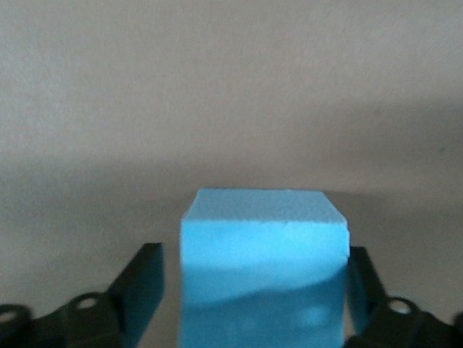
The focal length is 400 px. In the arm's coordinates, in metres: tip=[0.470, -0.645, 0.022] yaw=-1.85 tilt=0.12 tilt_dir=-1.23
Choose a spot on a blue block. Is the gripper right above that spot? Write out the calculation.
Blue block: at (262, 277)
Going straight down, the gripper lands at: (254, 276)
Error right in the image ≈ 0.002 m
Error up in the image ≈ 0.010 m
Image right, in the arm's axes = (cos(yaw), sin(yaw)) = (cos(-1.85), sin(-1.85)) = (-0.276, -0.961)
Image up, in the arm's axes = (-sin(yaw), cos(yaw)) = (0.961, -0.276)
Move = error right · image right + error up · image up = 0.002 · (-0.276, -0.961) + 0.010 · (0.961, -0.276) = (0.009, -0.005) m
Goal = tip + move = (0.470, -0.645) + (0.009, -0.005) = (0.479, -0.650) m
Length of the move = √(0.009² + (-0.005)²) = 0.010 m
Lined up (within 0.02 m)? 0.010 < 0.02, so yes
